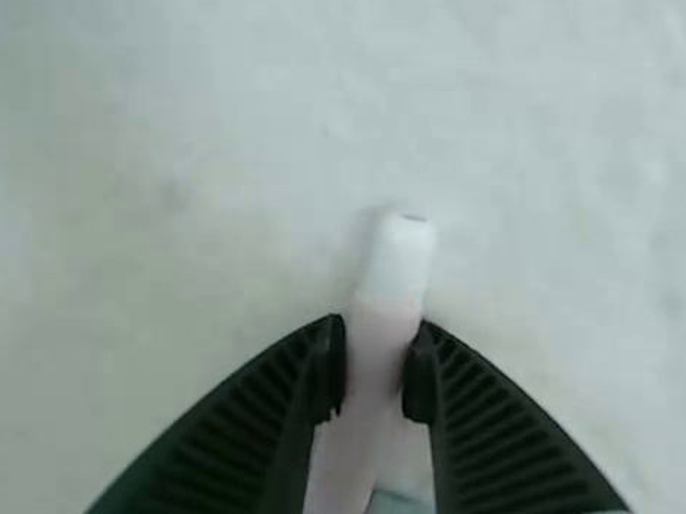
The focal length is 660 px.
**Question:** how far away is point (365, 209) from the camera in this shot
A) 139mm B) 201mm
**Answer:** A) 139mm

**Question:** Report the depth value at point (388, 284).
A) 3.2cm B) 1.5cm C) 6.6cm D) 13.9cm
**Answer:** D) 13.9cm

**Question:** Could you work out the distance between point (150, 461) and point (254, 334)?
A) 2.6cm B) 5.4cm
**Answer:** B) 5.4cm

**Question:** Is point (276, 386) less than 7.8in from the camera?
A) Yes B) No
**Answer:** A) Yes

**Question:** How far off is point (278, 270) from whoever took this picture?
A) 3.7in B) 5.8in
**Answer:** B) 5.8in

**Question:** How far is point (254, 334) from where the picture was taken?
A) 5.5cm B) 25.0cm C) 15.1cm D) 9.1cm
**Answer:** C) 15.1cm

